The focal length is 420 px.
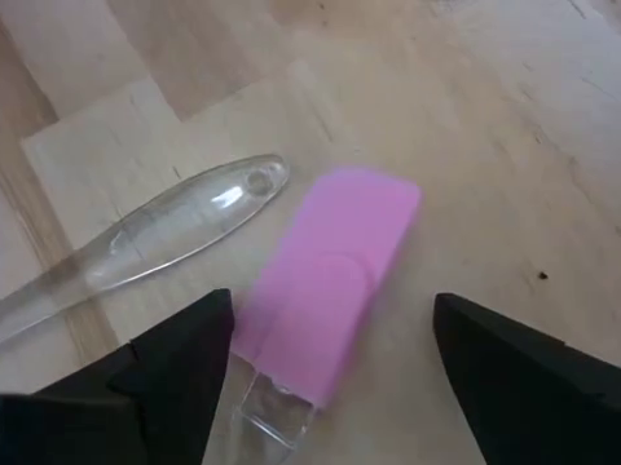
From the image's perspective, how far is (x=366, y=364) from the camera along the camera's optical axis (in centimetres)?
10.5

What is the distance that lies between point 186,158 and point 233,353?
5.5cm

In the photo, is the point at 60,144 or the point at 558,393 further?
the point at 60,144

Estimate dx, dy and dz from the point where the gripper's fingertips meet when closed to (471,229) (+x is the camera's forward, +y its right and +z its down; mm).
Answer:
(5, 37, -21)

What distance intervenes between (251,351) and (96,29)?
107 mm

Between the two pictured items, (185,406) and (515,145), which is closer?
(185,406)

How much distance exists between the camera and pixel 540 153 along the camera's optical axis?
0.121m

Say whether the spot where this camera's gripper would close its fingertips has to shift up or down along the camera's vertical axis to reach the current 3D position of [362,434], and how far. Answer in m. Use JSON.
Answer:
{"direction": "down", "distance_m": 0.029}

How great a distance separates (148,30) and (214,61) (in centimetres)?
2.3

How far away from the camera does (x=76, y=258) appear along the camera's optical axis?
0.108 metres

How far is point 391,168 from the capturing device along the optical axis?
0.386ft

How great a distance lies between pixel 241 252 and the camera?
11.0 cm

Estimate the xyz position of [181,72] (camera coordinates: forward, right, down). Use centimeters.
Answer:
(12.2, -3.8, -4.7)

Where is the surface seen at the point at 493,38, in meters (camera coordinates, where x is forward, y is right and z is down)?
(0.129, 0.056, -0.059)

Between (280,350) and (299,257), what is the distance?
2.3 cm

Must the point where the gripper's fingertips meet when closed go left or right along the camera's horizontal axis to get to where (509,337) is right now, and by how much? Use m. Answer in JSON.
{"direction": "right", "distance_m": 0.031}

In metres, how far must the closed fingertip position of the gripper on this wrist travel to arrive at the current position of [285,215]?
0.028

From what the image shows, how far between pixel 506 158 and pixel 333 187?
51mm

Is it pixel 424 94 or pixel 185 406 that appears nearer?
pixel 185 406

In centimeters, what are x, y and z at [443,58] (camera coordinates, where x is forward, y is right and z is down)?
(12.7, 4.0, -5.2)

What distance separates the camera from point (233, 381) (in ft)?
0.336

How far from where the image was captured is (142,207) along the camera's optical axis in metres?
0.112

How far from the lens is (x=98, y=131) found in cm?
11.7

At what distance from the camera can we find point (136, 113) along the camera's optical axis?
11.8cm

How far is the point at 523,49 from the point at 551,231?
0.057m
